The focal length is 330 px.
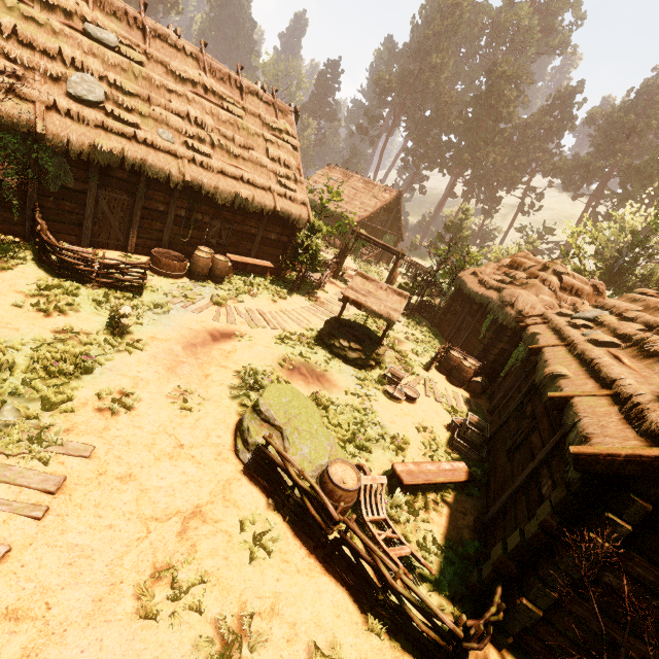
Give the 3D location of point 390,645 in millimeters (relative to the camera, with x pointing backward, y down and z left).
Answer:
(-4547, 4355, -845)

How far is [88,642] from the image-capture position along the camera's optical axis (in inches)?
143

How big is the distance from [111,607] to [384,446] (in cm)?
608

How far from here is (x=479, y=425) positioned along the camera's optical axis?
10.2 metres

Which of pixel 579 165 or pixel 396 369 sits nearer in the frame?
pixel 396 369

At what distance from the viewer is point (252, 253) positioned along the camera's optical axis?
15.9m

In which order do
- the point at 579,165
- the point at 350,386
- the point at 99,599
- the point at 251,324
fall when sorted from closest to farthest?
the point at 99,599
the point at 350,386
the point at 251,324
the point at 579,165

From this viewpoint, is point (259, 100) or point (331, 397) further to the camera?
point (259, 100)

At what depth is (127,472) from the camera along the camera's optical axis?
545 cm

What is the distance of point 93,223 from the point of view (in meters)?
11.5

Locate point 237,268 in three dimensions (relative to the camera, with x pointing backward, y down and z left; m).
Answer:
(-15.92, -2.96, 4.45)

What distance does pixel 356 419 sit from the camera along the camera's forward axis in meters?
9.02

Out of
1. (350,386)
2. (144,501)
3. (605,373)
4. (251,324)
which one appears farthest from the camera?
(251,324)

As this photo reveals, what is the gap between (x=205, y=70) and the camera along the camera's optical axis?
1372 centimetres

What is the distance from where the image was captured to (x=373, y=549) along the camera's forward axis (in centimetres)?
471

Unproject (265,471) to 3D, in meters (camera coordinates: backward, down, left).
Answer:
(-5.94, 2.55, 1.16)

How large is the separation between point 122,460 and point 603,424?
7.66 m

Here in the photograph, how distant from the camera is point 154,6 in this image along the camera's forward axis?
66312 millimetres

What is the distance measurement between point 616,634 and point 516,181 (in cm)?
5983

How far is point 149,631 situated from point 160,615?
0.17 metres

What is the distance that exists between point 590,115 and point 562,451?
7000cm

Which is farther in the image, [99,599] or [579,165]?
[579,165]

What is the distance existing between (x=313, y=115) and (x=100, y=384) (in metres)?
77.8
